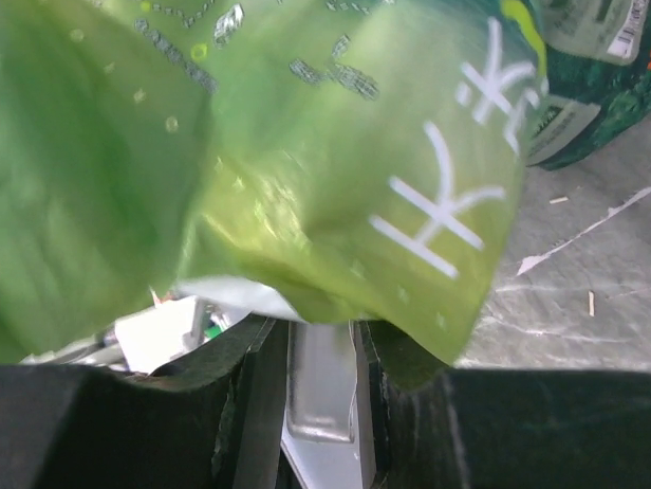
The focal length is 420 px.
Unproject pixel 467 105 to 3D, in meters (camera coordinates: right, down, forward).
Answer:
(0.034, -0.033, 0.097)

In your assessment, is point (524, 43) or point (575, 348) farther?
point (575, 348)

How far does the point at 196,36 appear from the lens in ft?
0.346

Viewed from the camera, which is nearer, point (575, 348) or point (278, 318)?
point (278, 318)

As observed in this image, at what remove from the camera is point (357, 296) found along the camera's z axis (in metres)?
0.094

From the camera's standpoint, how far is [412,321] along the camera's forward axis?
0.101m

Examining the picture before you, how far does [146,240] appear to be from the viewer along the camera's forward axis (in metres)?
0.102

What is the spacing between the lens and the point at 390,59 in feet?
0.307

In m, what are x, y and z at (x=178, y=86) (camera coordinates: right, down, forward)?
(-0.037, -0.040, 0.105)

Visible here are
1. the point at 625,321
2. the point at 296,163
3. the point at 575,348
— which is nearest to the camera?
the point at 296,163

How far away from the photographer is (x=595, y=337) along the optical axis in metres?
0.216

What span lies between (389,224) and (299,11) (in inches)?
2.17

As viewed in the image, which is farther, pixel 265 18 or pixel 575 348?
pixel 575 348

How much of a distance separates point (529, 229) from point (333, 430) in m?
0.164

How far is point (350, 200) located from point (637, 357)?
19.6cm

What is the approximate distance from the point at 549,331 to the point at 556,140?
0.417 feet

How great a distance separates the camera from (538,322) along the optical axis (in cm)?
24.3

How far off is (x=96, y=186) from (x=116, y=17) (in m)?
0.045

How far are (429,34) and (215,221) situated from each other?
0.065 meters

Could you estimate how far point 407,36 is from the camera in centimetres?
9.3

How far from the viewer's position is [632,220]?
18.4 centimetres

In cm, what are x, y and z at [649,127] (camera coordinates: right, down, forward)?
(13.6, -4.9, 16.8)

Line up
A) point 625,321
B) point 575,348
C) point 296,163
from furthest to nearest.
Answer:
point 575,348 > point 625,321 > point 296,163
